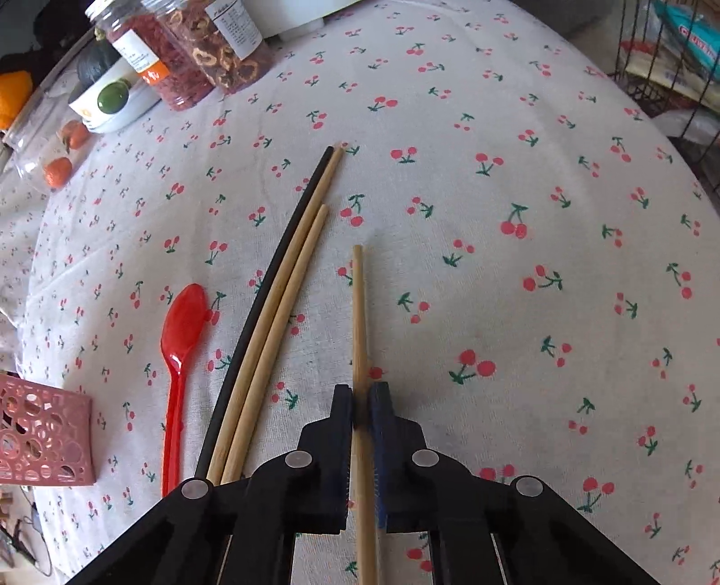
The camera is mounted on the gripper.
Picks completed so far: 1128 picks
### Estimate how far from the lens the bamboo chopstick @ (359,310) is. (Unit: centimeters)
14 centimeters

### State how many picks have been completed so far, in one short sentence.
So far, 1128 picks have been completed.

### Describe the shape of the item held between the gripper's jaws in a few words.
Long, thin and straight

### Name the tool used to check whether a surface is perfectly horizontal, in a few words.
A spirit level

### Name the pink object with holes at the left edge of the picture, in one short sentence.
It is a pink plastic basket.

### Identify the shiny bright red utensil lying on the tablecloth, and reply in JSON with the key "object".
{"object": "spoon"}

